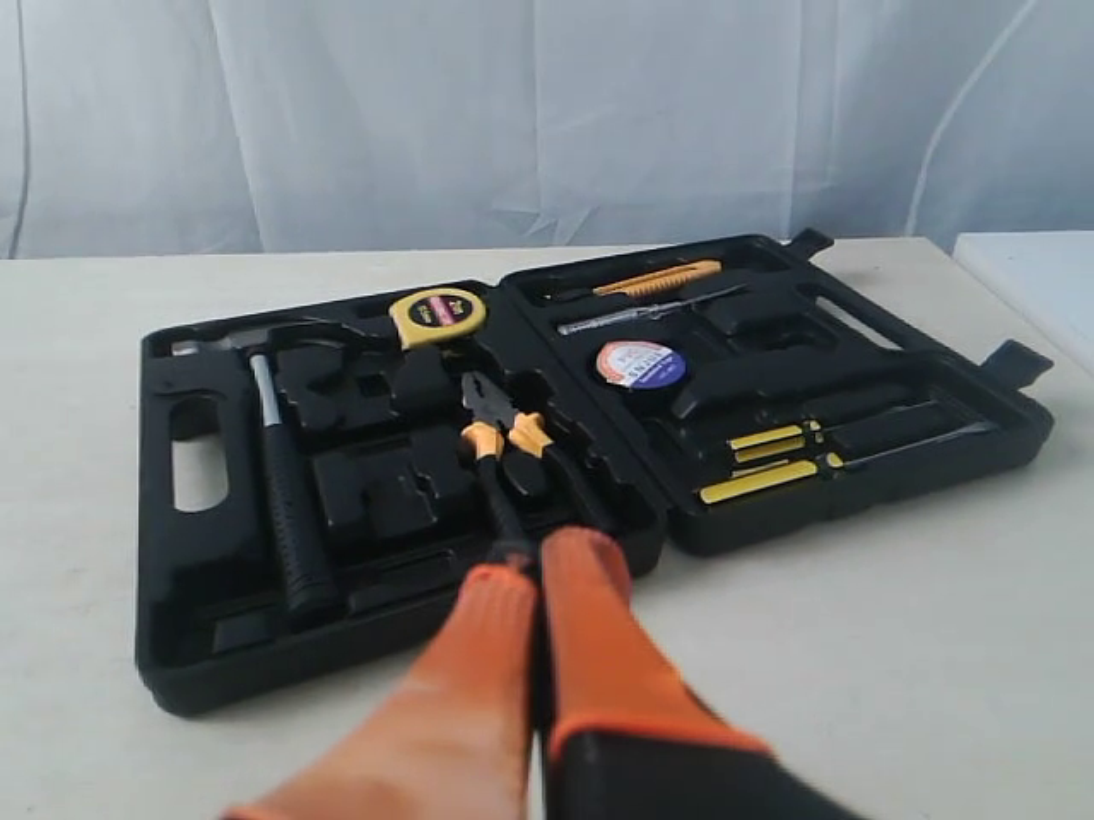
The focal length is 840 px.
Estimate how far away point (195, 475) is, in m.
0.42
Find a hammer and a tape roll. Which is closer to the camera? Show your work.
Hammer: at (281, 487), depth: about 37.9 cm
Tape roll: at (636, 363), depth: about 47.0 cm
Compare the depths: 37.9 < 47.0
Closer to the camera: hammer
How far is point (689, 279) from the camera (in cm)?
57.9
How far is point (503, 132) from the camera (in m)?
0.70
